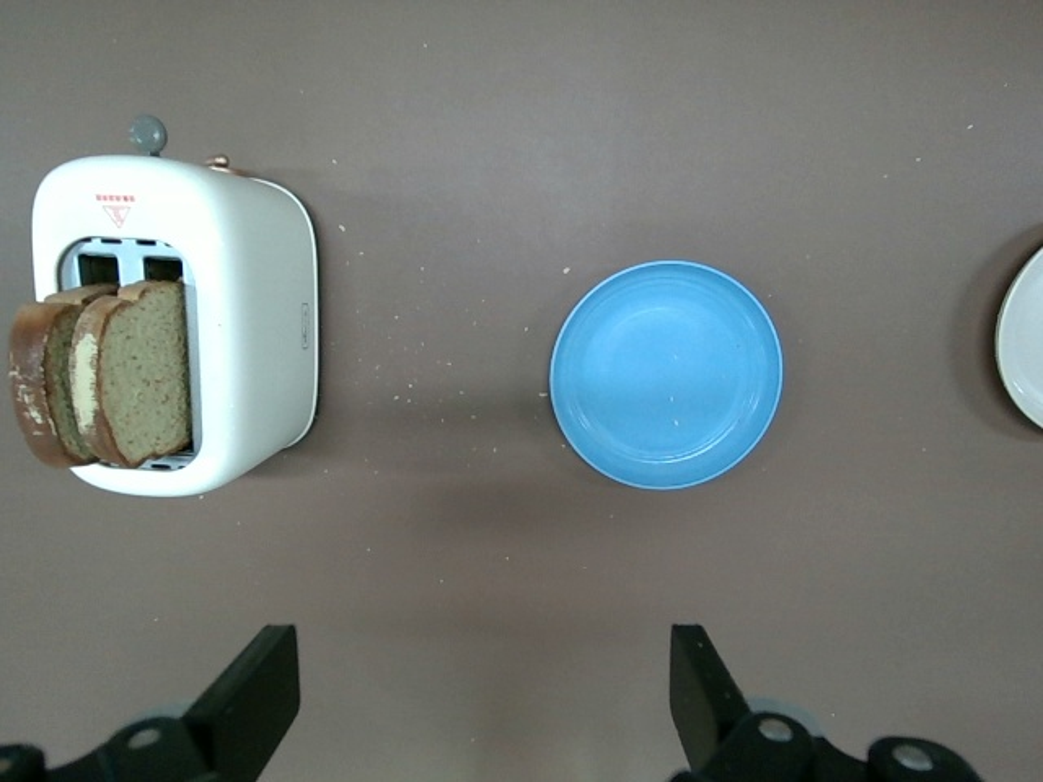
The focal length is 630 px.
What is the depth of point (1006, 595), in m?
0.600
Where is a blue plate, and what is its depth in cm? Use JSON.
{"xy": [668, 354], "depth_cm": 55.2}
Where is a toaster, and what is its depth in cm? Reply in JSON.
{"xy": [118, 219], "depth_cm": 38.4}
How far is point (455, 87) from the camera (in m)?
0.516
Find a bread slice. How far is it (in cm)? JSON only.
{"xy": [127, 367], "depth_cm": 36.0}
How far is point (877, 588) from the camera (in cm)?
60.1
